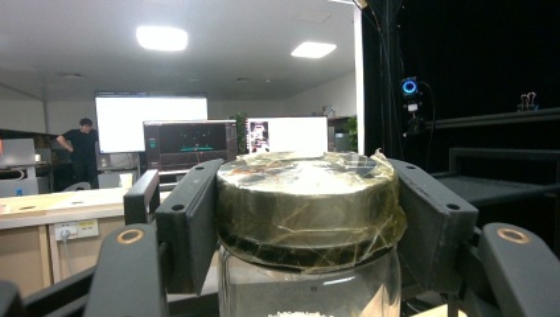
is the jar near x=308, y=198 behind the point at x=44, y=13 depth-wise No
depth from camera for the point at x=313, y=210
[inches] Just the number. 2.7
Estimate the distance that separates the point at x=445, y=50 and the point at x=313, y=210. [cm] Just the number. 137.4
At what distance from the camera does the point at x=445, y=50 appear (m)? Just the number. 1.172
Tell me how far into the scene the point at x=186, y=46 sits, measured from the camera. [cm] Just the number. 336.0
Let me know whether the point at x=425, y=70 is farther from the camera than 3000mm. No
